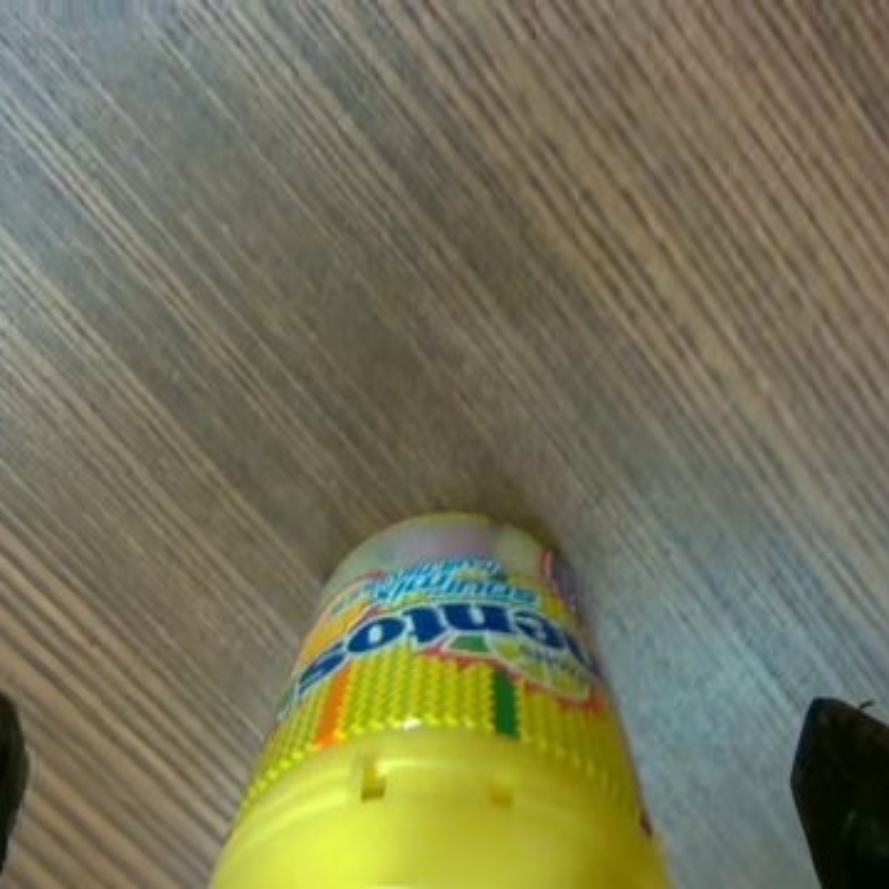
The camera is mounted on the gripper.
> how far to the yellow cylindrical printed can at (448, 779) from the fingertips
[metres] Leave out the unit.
0.007
